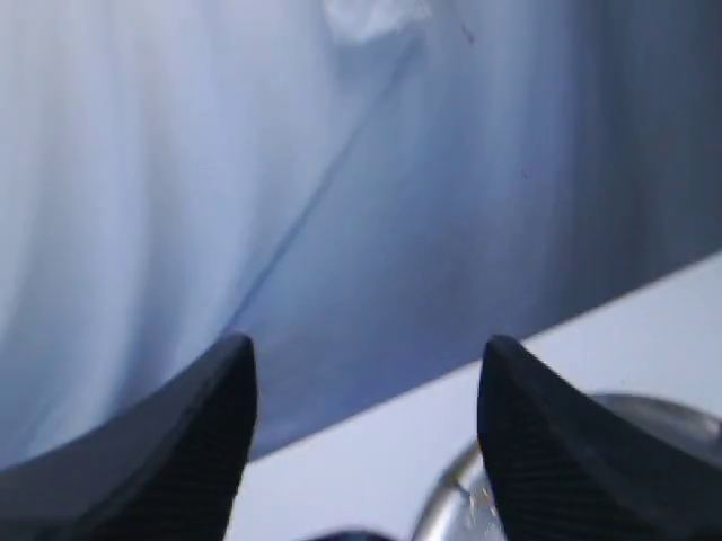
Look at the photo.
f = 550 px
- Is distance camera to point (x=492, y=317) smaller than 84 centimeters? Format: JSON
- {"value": false}
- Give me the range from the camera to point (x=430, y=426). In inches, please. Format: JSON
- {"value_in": 20.3}
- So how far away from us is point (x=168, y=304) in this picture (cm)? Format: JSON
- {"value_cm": 106.8}
